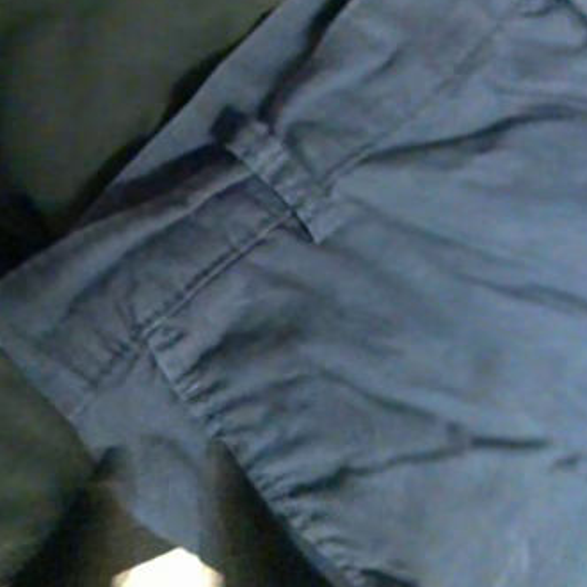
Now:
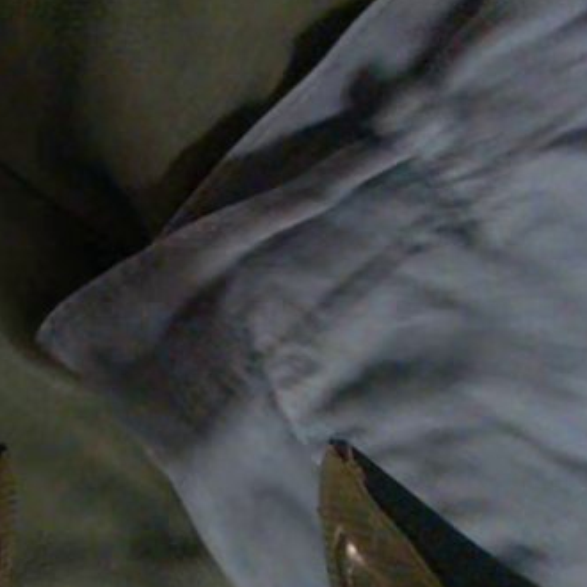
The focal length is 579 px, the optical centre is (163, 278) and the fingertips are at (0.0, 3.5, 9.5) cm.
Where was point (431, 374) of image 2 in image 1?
[274, 338]
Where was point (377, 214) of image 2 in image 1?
[229, 217]
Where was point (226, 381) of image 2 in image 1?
[114, 346]
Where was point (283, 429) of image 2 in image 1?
[162, 384]
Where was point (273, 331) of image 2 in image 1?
[150, 308]
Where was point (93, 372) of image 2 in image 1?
[11, 343]
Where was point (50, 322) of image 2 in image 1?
out of view
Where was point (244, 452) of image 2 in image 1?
[132, 403]
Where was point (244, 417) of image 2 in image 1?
[129, 374]
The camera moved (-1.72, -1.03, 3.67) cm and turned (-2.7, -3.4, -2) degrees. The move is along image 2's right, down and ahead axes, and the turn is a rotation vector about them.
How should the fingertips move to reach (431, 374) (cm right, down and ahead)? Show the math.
Match in image 1: (274, 338)
Lens distortion: small
Without the rotation = (274, 338) rotated by (2.7, 3.4, 2) degrees = (308, 316)
Parallax in x = 308 - 431 = -123 px
Pixels from centre = 308 - 163 = 145 px
Depth = (focal length · move right - pixels from centre · move ahead) / parallax = (579 · (-1.72) - 145 · 3.67) / (-123) = (-995.88 - 532.15) / (-123) = -1528.03 / (-123) = 12.4 cm
Right of the camera = (x - centre x) · depth / focal length = (431 - 163) · 12.4 / 579 = 5.7 cm
Down from the camera = (y - centre y) · depth / focal length = (374 - 278) · 12.4 / 579 = 2.1 cm
Offset = (right, down, depth) - fingertips = (5.7, 2.1, 12.4) - (0.0, 3.5, 9.5) = (5.7, -1.4, 2.9) cm
Is that point where the fingertips would close? no
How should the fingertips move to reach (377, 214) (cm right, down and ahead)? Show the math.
Match in image 1: (229, 217)
Lens distortion: small
Without the rotation = (229, 217) rotated by (2.7, 3.4, 2) degrees = (267, 192)
Parallax in x = 267 - 377 = -110 px
Pixels from centre = 267 - 163 = 104 px
Depth = (focal length · move right - pixels from centre · move ahead) / parallax = (579 · (-1.72) - 104 · 3.67) / (-110) = (-995.88 - 381.68) / (-110) = -1377.56 / (-110) = 12.5 cm
Right of the camera = (x - centre x) · depth / focal length = (377 - 163) · 12.5 / 579 = 4.6 cm
Down from the camera = (y - centre y) · depth / focal length = (214 - 278) · 12.5 / 579 = -1.4 cm
Offset = (right, down, depth) - fingertips = (4.6, -1.4, 12.5) - (0.0, 3.5, 9.5) = (4.6, -4.9, 3.0) cm
Is that point where the fingertips would close? no
